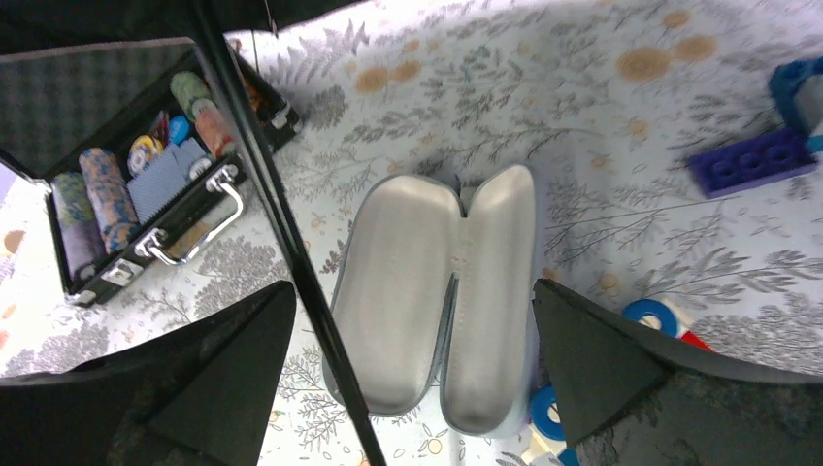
* **the blue brick @ (767, 159) L-R distance from jaws:** Right 23.2 cm
* **the cloth @ (444, 89) L-R distance from jaws:** Right 2.9 cm
* **the blue brick @ (767, 159) approach depth from the fingertips:** 13.3 cm
* **the cloth @ (444, 89) distance along gripper axis:** 29.5 cm
